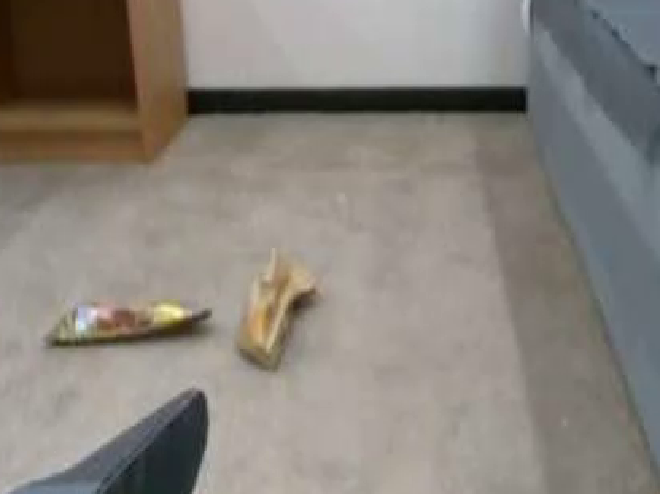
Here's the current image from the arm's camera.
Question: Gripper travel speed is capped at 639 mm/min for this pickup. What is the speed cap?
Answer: The speed cap is 639 mm/min.

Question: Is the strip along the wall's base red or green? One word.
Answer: Black

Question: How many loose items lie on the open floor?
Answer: There are two loose items on the floor.

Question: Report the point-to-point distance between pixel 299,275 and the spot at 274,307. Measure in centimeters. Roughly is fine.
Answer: about 11 cm

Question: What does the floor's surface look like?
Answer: The floor is beige-grey with a faint mottled pattern.

